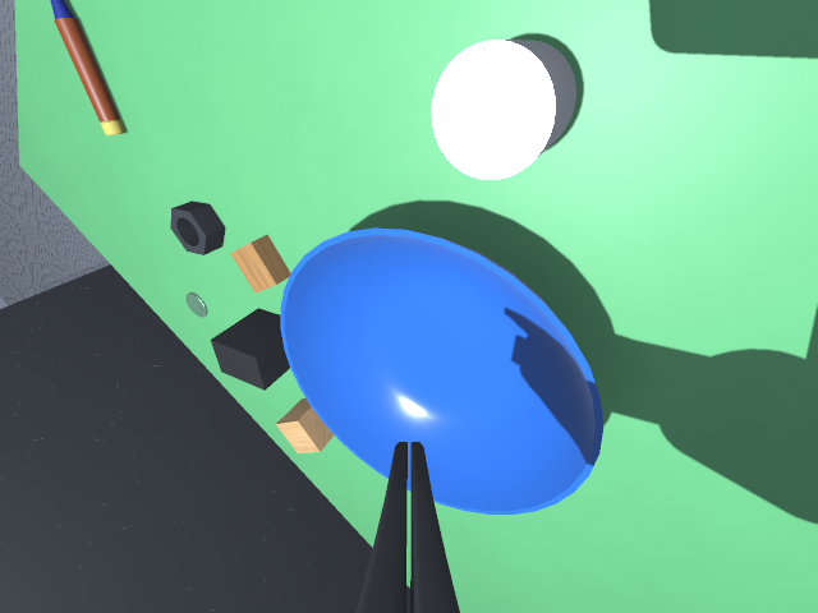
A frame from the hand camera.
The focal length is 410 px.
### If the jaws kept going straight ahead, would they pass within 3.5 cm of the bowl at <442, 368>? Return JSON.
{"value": false}

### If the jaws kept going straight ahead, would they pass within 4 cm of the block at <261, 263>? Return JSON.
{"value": false}

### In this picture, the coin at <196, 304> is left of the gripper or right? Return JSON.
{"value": "left"}

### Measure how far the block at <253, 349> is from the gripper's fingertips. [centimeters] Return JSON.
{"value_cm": 18.2}

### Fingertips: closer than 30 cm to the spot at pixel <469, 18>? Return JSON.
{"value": true}

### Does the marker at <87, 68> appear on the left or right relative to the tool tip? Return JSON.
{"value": "left"}

